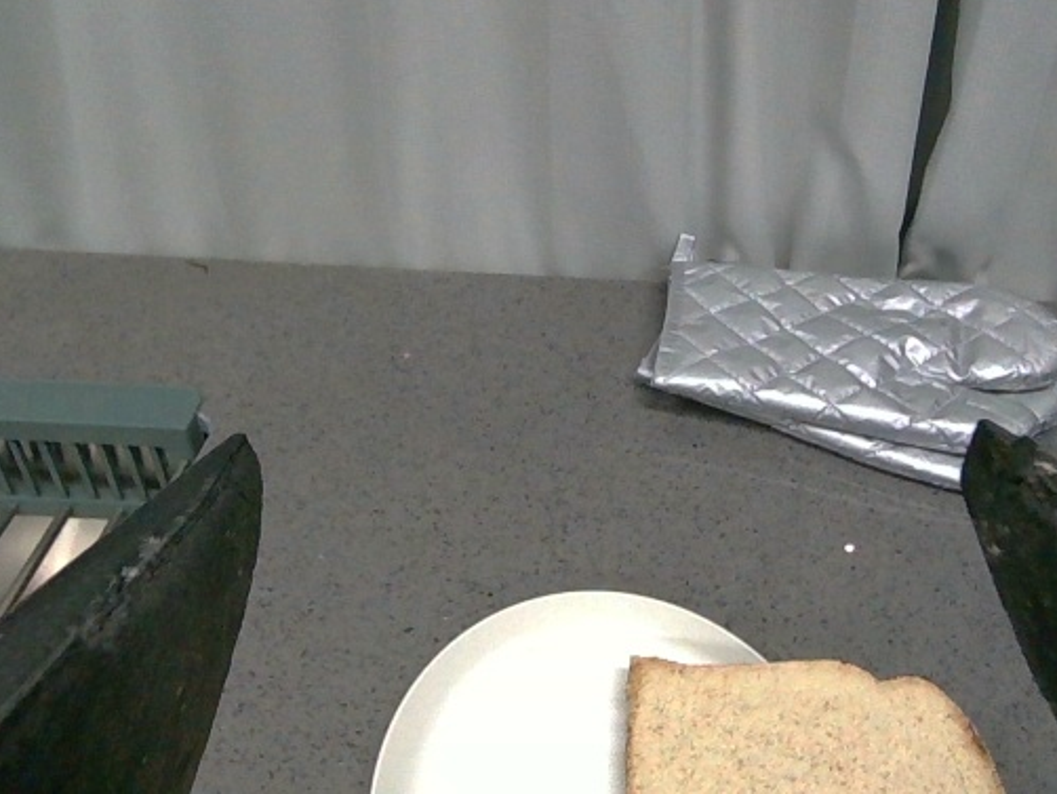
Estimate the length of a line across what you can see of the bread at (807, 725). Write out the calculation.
Real size: about 13.2 cm
Edge pixels: (628, 725), (971, 725)
Size in pixels = 971 - 628 = 343 px
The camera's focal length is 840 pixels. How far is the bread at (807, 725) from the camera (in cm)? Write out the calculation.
Depth = focal length * real size / size in pixels = 840 * 13.2 / 343 = 32.3 cm
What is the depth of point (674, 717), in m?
0.34
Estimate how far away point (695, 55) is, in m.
0.57
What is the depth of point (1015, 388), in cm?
51.3
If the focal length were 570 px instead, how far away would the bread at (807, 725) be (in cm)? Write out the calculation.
Depth = focal length * real size / size in pixels = 570 * 13.2 / 343 = 21.9 cm
